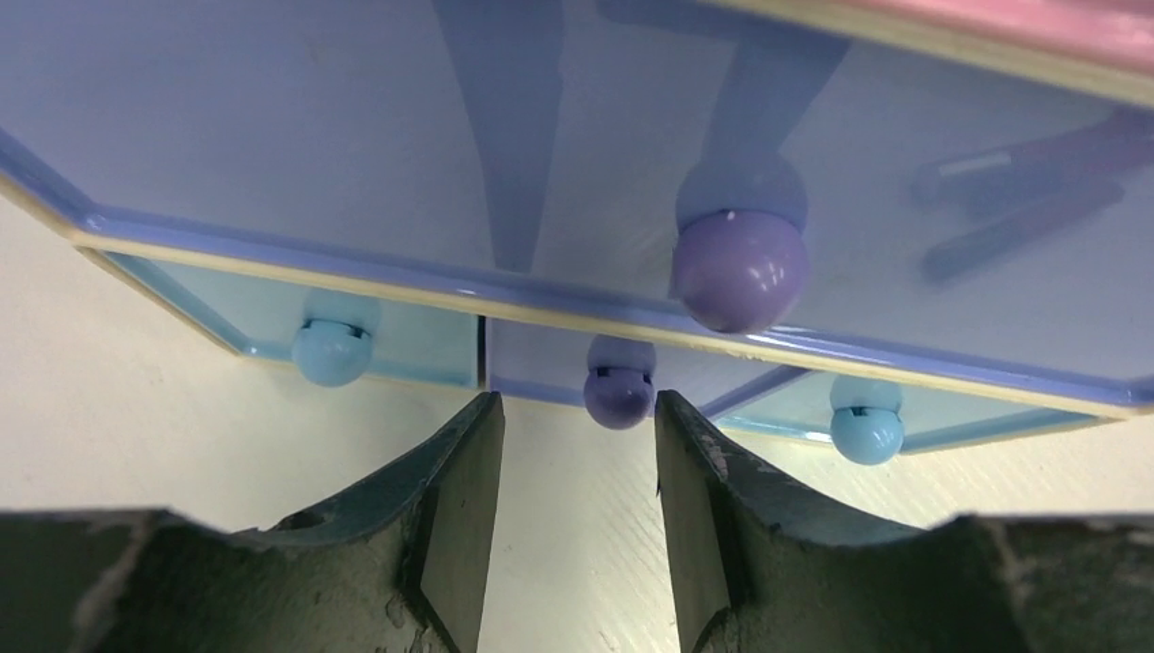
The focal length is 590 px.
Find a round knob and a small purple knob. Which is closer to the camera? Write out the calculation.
Round knob: at (330, 346), depth: about 14.4 cm
Small purple knob: at (739, 255), depth: about 8.2 cm
Depths: 8.2 < 14.4
Answer: small purple knob
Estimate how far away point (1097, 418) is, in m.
0.137
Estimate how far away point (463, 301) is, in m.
0.115
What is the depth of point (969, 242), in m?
0.088
